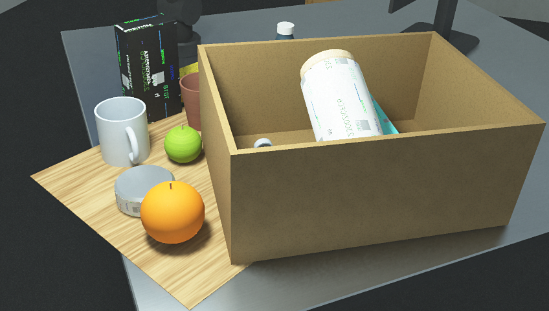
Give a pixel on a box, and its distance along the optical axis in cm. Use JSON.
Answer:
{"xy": [150, 64], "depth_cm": 90.8}

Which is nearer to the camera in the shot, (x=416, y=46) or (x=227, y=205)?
(x=227, y=205)

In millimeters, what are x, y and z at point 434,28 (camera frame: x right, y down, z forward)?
(366, -291, 1252)

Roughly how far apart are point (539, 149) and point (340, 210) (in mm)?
466

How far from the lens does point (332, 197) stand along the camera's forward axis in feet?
2.204

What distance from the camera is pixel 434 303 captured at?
1.792 m

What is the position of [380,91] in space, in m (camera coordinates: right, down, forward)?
(0.185, -0.112, 0.955)

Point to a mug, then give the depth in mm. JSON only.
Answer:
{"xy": [123, 131], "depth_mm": 822}

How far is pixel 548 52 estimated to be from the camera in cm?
130.0

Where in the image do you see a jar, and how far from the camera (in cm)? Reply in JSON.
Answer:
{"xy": [338, 97], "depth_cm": 69.5}

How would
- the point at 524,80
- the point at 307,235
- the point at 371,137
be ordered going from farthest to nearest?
the point at 524,80 > the point at 307,235 > the point at 371,137

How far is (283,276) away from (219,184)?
148 mm

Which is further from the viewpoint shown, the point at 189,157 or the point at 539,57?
the point at 539,57

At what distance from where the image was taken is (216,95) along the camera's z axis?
0.708 m

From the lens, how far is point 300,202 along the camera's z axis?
663 millimetres

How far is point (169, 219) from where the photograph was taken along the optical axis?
676 mm

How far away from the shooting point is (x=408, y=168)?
2.211 ft

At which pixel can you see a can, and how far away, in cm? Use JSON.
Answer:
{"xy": [138, 186], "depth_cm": 76.4}

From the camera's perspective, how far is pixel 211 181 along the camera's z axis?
83.6 centimetres

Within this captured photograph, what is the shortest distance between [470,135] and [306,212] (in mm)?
221

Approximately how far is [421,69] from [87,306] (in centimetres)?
130.6
